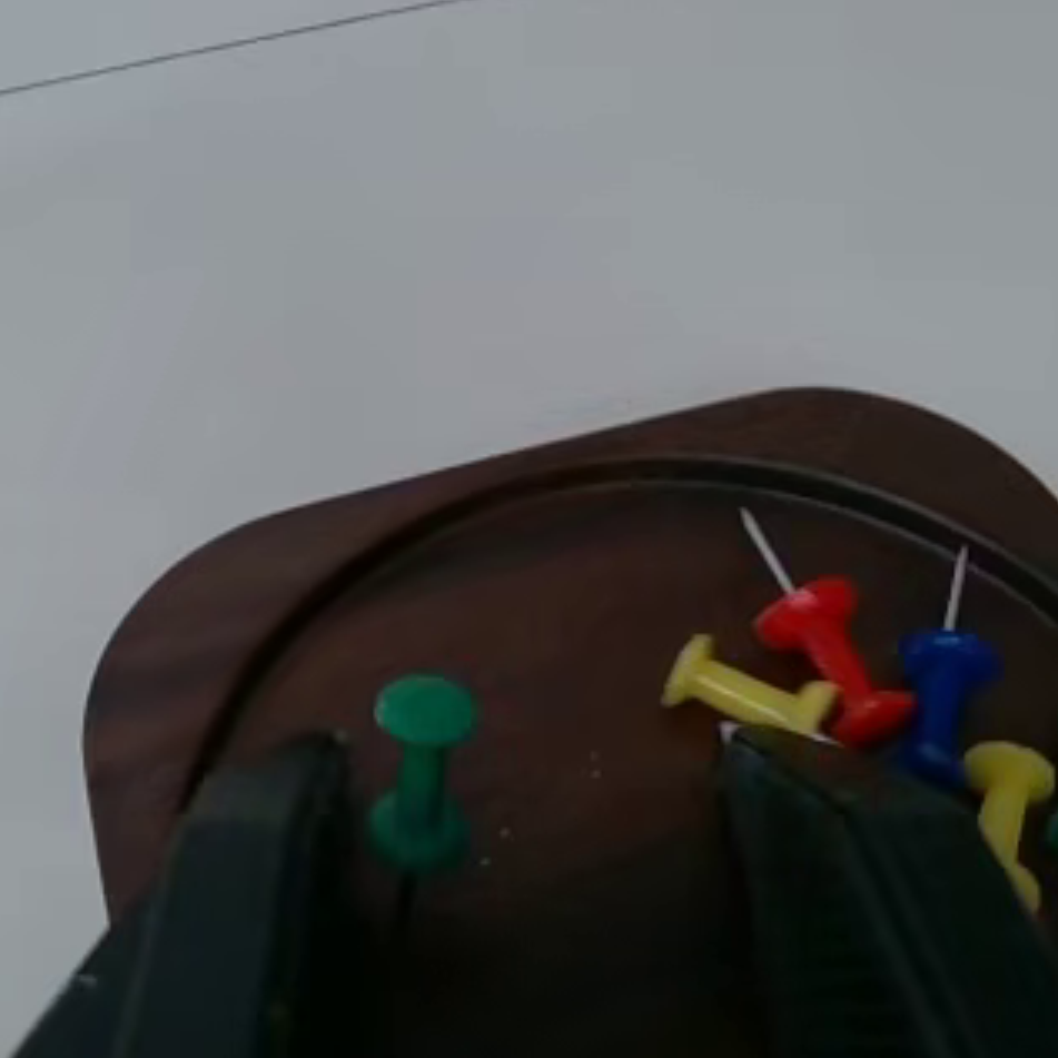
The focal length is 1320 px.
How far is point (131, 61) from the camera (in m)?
0.199
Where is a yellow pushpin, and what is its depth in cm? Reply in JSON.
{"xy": [702, 679], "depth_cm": 11.7}
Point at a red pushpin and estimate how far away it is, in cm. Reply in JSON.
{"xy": [806, 619], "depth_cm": 11.9}
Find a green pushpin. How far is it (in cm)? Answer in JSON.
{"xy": [428, 712], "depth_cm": 9.7}
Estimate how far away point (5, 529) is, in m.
0.144
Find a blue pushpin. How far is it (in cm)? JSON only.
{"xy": [946, 662], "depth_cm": 11.7}
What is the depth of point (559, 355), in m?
0.157
